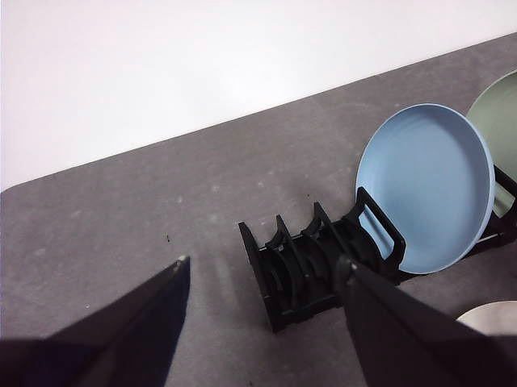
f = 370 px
Operator: The light blue plate at (426, 167) is to the right of the end effector, true? Write 1 for yes and 0 for no.
Robot: 1
Operator: Required end-effector translation to the black plate rack at (283, 282)?
Robot: Right: 24 millimetres, down: 204 millimetres and forward: 292 millimetres
Operator: How far does the TCP still need to travel forward to reach the level of the light blue plate at (426, 167)?
Robot: Around 326 millimetres
